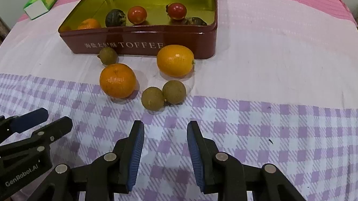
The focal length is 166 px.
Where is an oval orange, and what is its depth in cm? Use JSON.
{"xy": [175, 61], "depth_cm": 17.0}
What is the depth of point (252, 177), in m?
0.06
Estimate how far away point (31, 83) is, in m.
0.24
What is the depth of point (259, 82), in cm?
17.0
